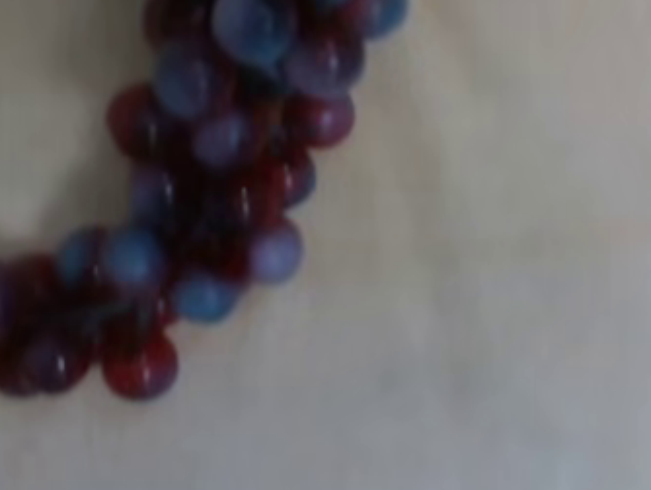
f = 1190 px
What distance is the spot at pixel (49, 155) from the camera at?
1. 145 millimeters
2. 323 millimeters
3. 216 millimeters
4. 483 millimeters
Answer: 2.
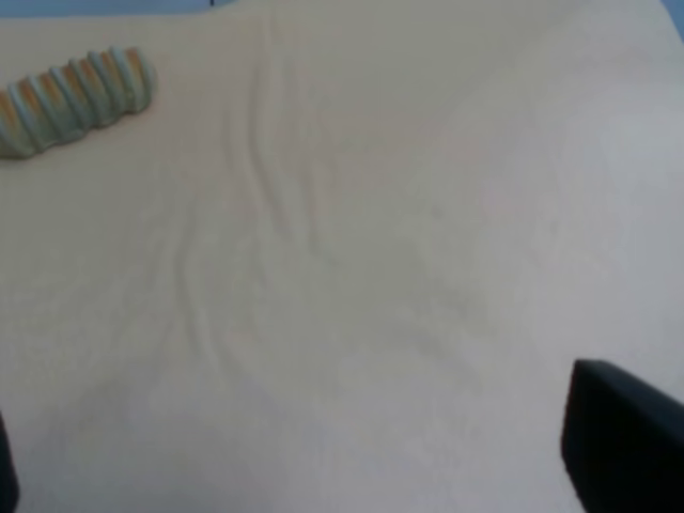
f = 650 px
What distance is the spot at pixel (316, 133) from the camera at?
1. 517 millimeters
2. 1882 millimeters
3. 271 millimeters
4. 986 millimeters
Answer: 1.
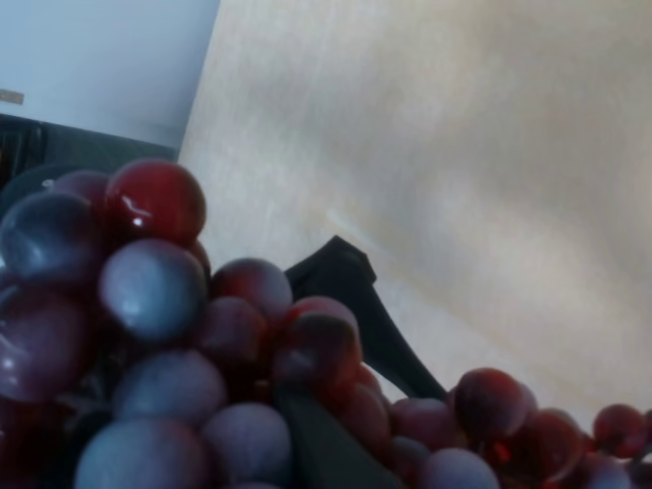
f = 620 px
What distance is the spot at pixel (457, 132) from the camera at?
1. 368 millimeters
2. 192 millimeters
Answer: 1.
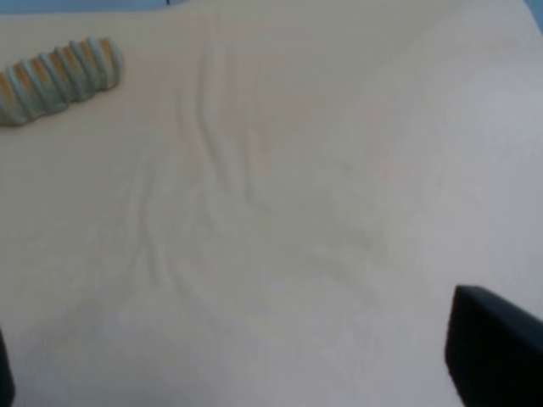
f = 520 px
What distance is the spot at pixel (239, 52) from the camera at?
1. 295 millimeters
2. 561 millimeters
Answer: 2.
